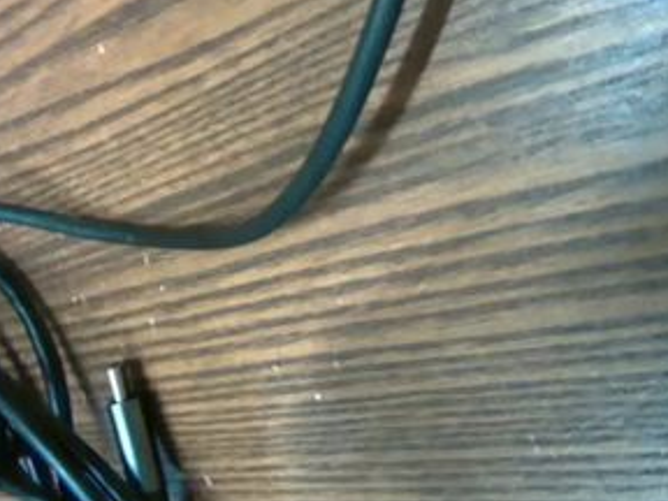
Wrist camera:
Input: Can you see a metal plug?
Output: Yes.
